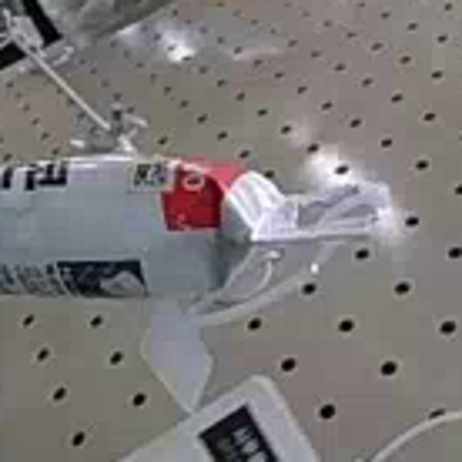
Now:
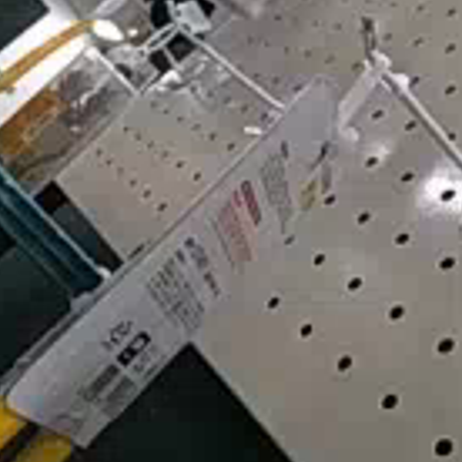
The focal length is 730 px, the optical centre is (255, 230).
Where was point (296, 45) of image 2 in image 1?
[147, 63]
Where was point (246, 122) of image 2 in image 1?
[73, 133]
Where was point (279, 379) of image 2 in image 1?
[4, 395]
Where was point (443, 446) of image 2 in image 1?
out of view
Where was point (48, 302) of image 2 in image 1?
out of view
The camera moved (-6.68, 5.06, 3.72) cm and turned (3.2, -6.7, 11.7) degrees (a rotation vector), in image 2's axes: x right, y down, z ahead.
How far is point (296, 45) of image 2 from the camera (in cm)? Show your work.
Same point in image 1: (147, 63)
Lens distortion: small
With the camera's turn undone = (147, 63) rotated by (-3.2, 6.7, -11.7) degrees = (207, 123)
Parallax in x = 207 - 296 = -89 px
Pixels from centre = 207 - 255 = -48 px
Depth = (focal length * move right - pixels from centre * move ahead) / parallax = (730 * (-6.68) - (-48) * 3.72) / (-89) = (-4876.4 - (-178.56)) / (-89) = -4697.84 / (-89) = 52.8 cm
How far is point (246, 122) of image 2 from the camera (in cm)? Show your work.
Same point in image 1: (73, 133)
Lens distortion: small
With the camera's turn undone = (73, 133) rotated by (-3.2, 6.7, -11.7) degrees = (150, 205)
Parallax in x = 150 - 246 = -96 px
Pixels from centre = 150 - 255 = -105 px
Depth = (focal length * move right - pixels from centre * move ahead) / parallax = (730 * (-6.68) - (-105) * 3.72) / (-96) = (-4876.4 - (-390.6)) / (-96) = -4485.8 / (-96) = 46.7 cm
